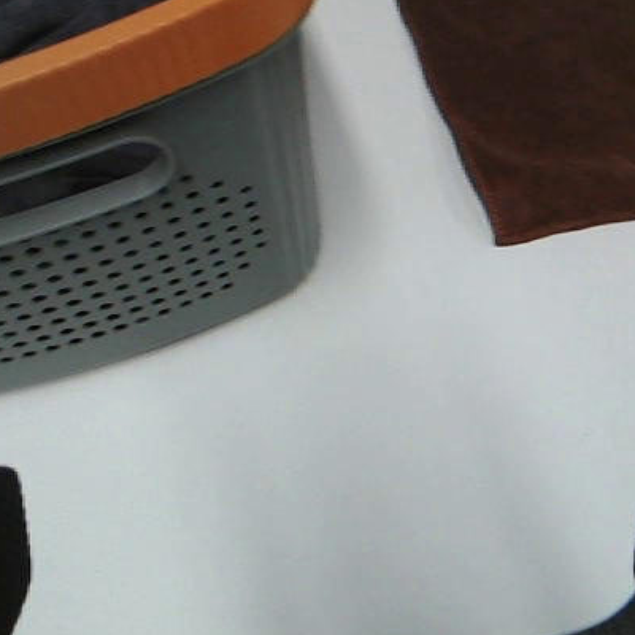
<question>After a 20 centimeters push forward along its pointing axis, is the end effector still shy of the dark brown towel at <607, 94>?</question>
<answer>Yes.</answer>
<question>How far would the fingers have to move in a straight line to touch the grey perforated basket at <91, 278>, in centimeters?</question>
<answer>From the fingertips, the distance to the grey perforated basket at <91, 278> comes to 22.3 centimeters.</answer>
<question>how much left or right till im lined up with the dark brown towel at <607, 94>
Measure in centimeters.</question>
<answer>The off-center distance of the dark brown towel at <607, 94> from the gripper centerline is 16.3 centimeters to the right.</answer>
